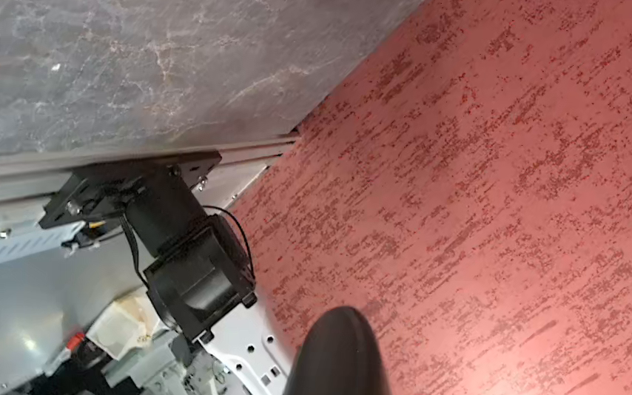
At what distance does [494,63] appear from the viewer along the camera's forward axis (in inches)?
26.38

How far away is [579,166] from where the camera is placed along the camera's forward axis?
2.131 ft

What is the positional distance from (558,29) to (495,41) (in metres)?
0.085

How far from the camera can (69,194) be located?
16.82 inches

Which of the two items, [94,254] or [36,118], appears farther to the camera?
[94,254]

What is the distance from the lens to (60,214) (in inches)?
17.54

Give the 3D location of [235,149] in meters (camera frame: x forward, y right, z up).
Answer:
(0.642, -0.096, 0.060)

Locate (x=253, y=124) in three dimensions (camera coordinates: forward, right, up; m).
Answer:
(0.614, -0.072, 0.085)

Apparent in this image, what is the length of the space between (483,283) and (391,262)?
0.141 meters

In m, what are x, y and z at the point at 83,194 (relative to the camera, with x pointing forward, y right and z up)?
(0.445, -0.190, 0.005)

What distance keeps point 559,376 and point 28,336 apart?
28.44 inches

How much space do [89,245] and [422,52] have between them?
48.3cm

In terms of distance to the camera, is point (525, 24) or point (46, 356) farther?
point (46, 356)

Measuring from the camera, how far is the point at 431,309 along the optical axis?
0.757m

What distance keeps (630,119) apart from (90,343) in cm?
91.5

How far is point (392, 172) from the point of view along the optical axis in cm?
74.8

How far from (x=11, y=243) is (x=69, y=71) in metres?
0.198

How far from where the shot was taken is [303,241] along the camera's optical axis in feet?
2.687

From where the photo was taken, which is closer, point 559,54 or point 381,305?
point 559,54

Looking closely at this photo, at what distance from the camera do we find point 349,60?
0.642 meters

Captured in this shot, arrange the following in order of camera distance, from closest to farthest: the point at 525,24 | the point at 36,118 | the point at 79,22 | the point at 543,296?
the point at 79,22 → the point at 36,118 → the point at 525,24 → the point at 543,296

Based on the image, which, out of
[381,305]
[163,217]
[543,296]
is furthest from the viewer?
[381,305]

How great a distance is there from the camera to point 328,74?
638mm
